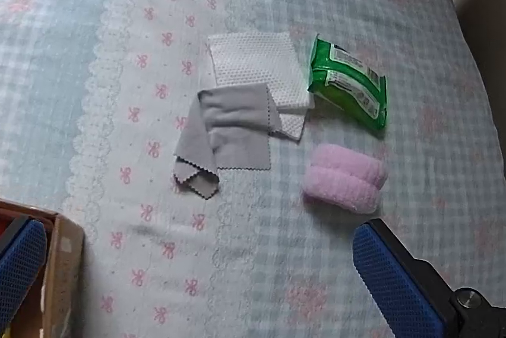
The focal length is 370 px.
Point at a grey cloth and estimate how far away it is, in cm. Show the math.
Pixel: (228, 124)
Edges: (214, 193), (240, 85)
Apparent size = sqrt((240 - 214)**2 + (193 - 85)**2) = 111 px
True size ~ 11.2 cm
Depth = focal length * true size / apparent size = 370 * 11.2 / 111 = 37.3 cm
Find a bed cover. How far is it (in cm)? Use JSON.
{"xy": [0, 30], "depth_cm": 37.7}
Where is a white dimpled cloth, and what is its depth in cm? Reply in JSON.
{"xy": [245, 56], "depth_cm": 39.4}
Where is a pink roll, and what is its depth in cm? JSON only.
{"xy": [327, 156], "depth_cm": 32.4}
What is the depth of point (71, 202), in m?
0.322
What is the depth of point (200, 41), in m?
0.399
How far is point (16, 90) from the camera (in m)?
0.355
